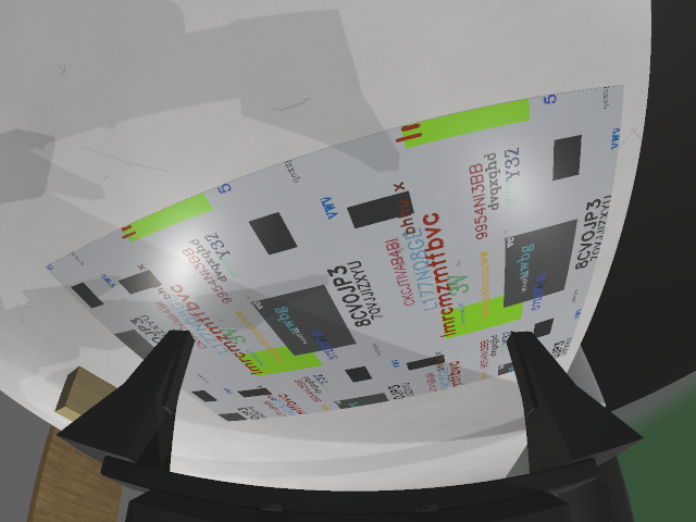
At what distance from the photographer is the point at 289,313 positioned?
0.182m

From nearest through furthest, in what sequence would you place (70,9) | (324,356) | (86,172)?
(70,9) < (86,172) < (324,356)

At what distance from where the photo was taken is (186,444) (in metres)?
0.353

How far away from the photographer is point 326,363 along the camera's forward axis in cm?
21.9

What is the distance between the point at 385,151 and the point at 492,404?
0.877ft

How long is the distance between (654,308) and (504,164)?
9.052 feet

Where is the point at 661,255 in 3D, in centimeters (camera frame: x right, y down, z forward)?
(180.5, -3.4, 147.7)

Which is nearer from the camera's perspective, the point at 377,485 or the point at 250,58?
the point at 250,58

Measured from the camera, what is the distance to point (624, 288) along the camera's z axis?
1.656 m

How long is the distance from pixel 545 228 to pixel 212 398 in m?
0.260

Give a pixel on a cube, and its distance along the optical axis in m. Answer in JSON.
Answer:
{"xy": [82, 393], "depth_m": 0.219}

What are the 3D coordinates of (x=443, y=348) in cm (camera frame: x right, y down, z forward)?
(6.0, 5.5, 21.3)

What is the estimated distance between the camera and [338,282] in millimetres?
167

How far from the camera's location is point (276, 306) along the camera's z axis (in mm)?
177

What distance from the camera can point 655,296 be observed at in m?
1.749

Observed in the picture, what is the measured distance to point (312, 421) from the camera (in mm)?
289

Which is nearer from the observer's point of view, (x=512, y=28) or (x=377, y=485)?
(x=512, y=28)

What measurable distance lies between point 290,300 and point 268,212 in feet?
0.177
